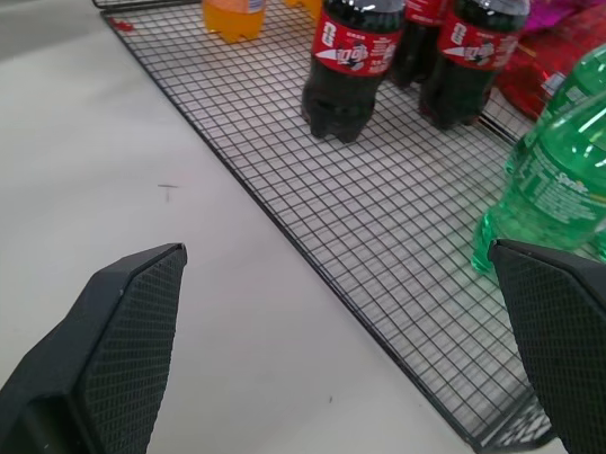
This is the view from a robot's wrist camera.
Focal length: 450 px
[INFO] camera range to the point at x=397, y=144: 39.3 centimetres
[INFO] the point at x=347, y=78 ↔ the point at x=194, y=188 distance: 13.7 centimetres
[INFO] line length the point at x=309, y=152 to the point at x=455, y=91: 14.1 centimetres
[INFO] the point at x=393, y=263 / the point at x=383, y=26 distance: 16.1 centimetres
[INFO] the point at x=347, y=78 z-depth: 32.7 centimetres
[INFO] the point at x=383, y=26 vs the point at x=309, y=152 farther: The point at x=309, y=152
